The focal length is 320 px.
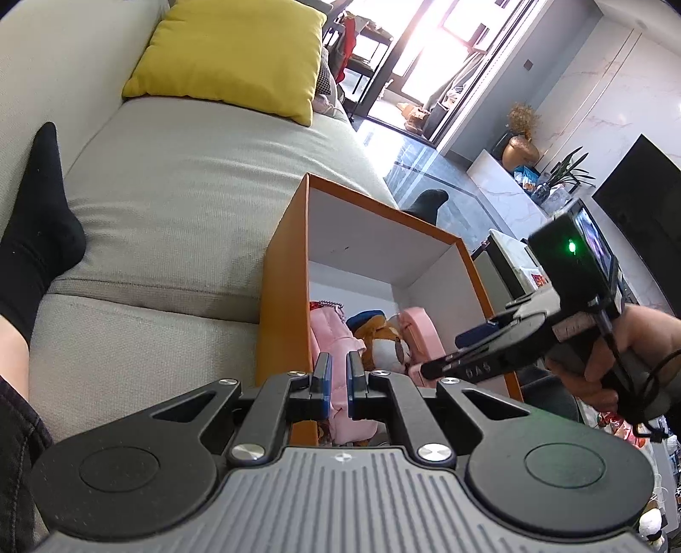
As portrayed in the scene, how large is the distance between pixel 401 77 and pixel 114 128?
3575 mm

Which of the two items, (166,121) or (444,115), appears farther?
(444,115)

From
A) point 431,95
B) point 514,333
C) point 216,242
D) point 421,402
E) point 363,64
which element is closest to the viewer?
point 421,402

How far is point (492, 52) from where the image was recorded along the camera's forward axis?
2.047 metres

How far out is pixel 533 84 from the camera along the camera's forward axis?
6.665 ft

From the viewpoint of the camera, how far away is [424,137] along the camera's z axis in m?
2.763

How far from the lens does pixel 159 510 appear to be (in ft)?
0.125

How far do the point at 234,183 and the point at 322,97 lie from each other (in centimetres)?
53.7

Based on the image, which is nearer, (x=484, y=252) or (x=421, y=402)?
(x=421, y=402)

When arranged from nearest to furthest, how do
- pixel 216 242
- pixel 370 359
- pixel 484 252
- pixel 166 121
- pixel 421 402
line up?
pixel 421 402
pixel 370 359
pixel 216 242
pixel 166 121
pixel 484 252

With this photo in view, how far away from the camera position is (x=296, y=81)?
0.578m

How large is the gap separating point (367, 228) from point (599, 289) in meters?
0.221

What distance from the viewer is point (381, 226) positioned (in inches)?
12.10

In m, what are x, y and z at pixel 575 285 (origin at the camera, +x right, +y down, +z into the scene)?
(0.127, -0.002, 0.140)

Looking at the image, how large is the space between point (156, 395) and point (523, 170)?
267.7cm

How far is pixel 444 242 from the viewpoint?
337 mm

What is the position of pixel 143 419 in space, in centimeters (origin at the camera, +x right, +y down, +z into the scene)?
(-5.0, 3.3, 6.3)

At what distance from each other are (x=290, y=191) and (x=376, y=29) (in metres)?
1.921

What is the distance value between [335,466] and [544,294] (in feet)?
0.692

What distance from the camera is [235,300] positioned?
29.2cm

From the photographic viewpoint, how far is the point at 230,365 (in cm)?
25.9

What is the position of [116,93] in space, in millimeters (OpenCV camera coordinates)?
(-451, -387, 422)

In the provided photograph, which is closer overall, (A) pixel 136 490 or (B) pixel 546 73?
(A) pixel 136 490
